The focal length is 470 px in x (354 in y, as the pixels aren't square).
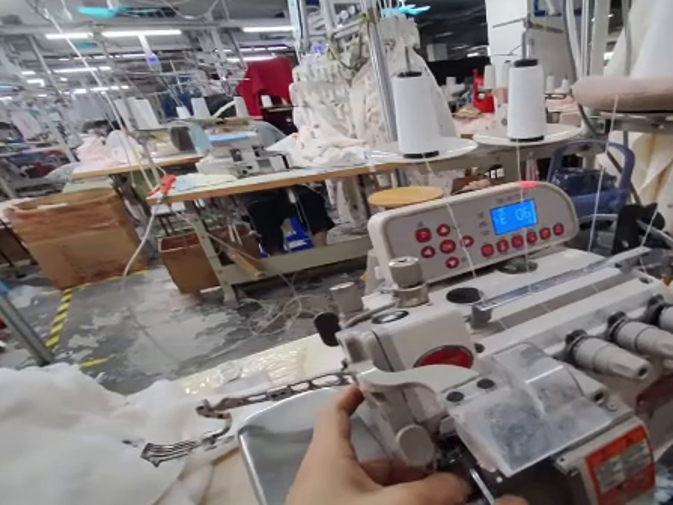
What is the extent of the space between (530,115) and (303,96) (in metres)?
2.02

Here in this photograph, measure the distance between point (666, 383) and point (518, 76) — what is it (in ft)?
1.42

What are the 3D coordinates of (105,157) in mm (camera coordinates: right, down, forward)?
(-1472, -833, 3544)

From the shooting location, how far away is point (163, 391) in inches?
20.59

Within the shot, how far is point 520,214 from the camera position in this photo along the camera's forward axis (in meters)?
0.31

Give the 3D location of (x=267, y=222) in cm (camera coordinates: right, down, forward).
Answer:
(-30.4, -19.3, 241.4)

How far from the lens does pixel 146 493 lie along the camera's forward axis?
37.8cm

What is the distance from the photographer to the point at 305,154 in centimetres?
222.1

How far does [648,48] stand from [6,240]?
536.0cm

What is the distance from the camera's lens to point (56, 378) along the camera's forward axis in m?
0.45

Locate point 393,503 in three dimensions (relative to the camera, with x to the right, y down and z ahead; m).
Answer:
(0.024, 0.138, 0.191)

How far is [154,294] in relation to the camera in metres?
2.90

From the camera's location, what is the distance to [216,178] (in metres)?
2.17

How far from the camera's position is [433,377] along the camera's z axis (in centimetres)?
18.2

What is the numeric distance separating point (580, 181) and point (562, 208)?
0.19m

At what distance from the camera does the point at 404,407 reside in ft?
0.69
